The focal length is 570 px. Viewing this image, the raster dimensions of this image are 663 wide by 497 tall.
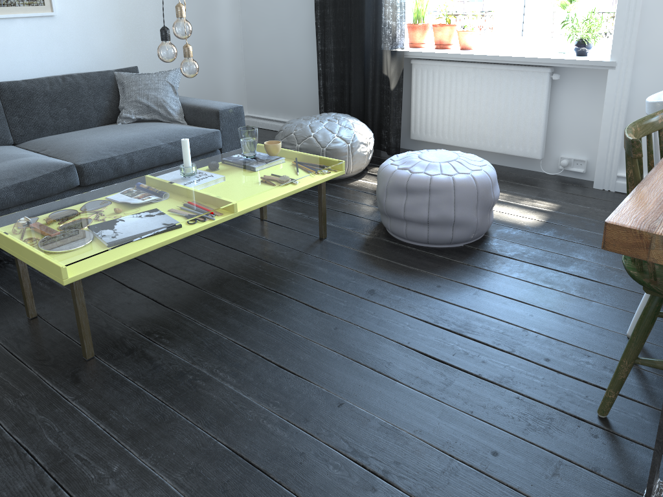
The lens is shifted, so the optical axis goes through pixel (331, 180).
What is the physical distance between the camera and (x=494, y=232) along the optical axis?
9.48ft

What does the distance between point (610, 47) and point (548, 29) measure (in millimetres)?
424

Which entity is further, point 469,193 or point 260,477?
point 469,193

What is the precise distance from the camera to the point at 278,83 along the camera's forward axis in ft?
16.4

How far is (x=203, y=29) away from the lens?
4812 mm

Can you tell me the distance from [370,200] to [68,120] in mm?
1959

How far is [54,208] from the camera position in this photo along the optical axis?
1117 cm

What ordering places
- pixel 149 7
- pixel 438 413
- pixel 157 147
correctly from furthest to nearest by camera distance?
pixel 149 7, pixel 157 147, pixel 438 413

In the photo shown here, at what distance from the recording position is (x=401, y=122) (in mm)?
4171

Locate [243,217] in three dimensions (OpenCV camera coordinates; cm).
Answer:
(-49, 21, 315)

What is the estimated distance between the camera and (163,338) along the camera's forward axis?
2056mm

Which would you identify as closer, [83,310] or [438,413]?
[438,413]

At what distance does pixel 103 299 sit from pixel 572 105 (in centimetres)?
291

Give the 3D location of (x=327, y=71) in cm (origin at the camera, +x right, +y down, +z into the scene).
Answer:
(-3, -84, 438)

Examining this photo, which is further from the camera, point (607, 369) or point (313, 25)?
point (313, 25)

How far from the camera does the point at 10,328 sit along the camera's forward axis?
84.2 inches

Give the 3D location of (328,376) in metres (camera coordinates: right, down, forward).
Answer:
(-0.01, 0.63, 1.83)

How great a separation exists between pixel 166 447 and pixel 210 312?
70cm

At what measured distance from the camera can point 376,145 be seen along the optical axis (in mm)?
4353

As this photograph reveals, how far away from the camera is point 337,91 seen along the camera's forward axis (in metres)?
4.42

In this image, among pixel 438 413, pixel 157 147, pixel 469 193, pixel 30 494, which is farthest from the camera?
pixel 157 147

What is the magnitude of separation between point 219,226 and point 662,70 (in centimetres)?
256

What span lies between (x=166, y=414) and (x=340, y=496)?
590 millimetres
